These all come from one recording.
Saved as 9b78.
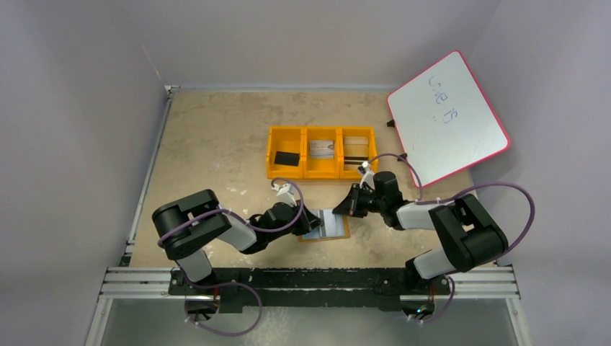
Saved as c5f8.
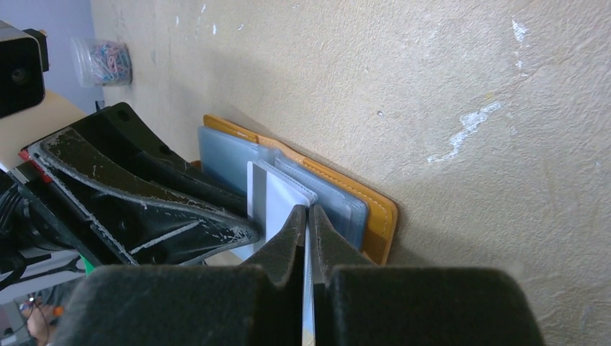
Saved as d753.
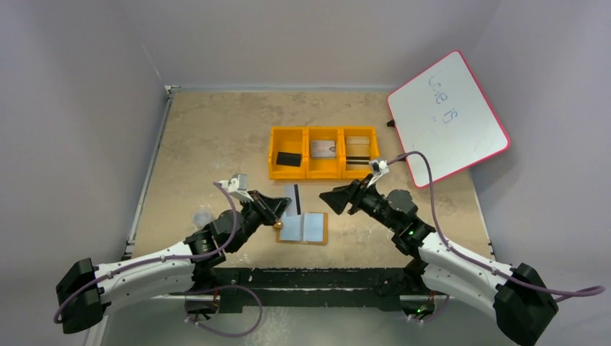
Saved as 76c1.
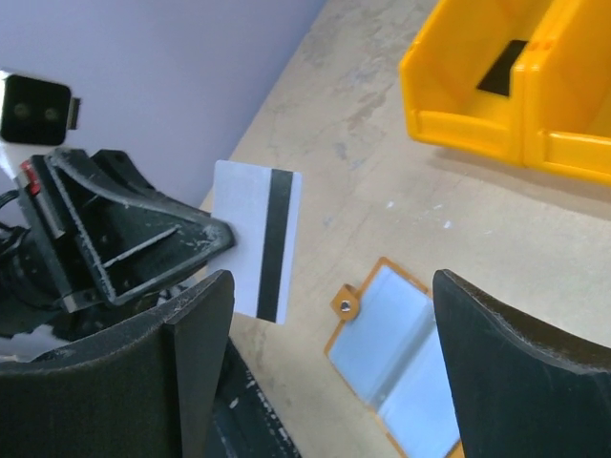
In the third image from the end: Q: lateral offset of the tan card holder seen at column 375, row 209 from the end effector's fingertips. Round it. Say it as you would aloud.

right: three centimetres

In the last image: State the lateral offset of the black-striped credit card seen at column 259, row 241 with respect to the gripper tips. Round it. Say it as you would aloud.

left: four centimetres

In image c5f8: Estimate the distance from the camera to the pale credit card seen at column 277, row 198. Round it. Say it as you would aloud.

seventeen centimetres

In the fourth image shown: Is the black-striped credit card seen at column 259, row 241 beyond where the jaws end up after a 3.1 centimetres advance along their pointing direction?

yes

